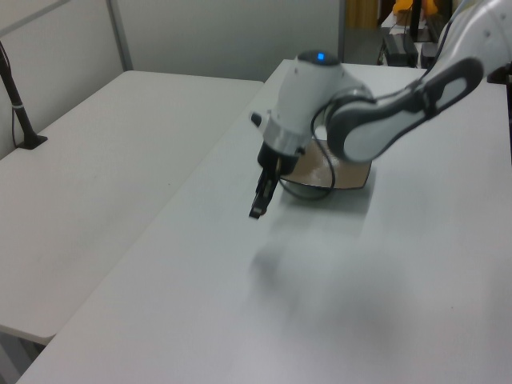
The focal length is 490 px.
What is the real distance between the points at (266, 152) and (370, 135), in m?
0.212
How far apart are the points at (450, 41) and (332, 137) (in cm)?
23.3
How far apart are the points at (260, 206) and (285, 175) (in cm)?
8.2
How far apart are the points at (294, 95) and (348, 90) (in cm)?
9.4
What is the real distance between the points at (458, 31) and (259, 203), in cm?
44.7
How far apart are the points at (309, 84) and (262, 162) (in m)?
0.185
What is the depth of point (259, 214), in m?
0.993
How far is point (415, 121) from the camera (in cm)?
76.7
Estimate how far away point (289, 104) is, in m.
0.825
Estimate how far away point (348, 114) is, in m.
0.767
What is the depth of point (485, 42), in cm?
74.2
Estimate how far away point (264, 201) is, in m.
0.921
